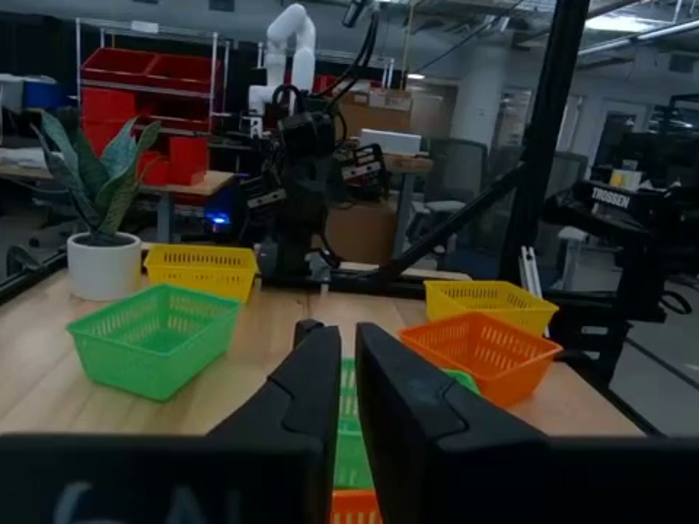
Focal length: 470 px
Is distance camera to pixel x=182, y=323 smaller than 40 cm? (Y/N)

N

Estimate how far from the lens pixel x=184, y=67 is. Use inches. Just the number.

141.7

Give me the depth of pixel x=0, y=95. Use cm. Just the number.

323.5

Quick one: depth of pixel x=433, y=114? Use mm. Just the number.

4513

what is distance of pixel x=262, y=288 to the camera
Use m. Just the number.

0.740

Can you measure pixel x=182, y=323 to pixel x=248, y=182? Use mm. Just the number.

194

